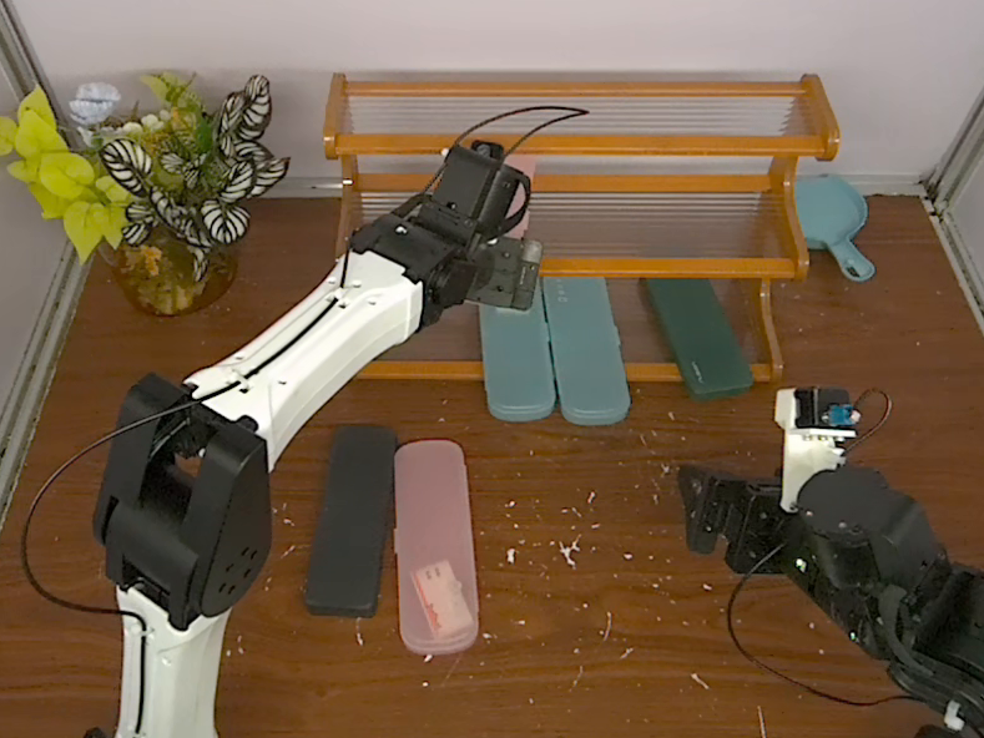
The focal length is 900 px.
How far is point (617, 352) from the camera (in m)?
1.019
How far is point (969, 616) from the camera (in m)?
0.533
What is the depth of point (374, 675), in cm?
84.2
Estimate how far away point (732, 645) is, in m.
0.653
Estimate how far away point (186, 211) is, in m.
0.880
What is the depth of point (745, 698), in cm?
82.2
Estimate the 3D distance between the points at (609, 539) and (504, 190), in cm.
40.4
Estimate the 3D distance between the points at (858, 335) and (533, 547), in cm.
48.3
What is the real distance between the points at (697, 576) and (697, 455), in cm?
14.1
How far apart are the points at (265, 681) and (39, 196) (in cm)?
52.1
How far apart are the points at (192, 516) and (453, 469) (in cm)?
47.9
